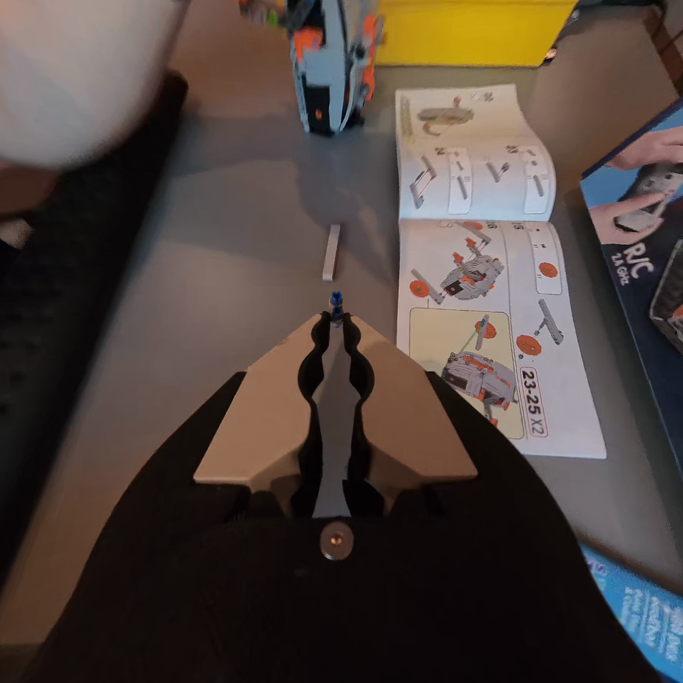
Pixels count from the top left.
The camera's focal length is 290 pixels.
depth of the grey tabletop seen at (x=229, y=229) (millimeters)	260
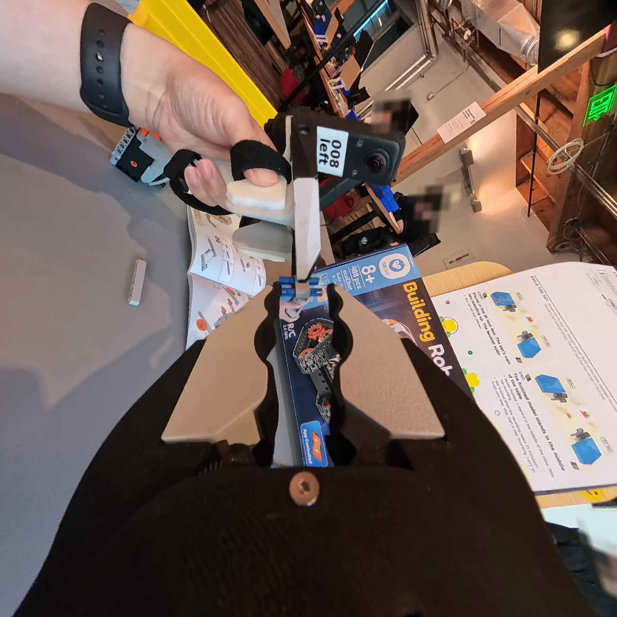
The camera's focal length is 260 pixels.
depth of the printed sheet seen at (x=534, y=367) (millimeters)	363
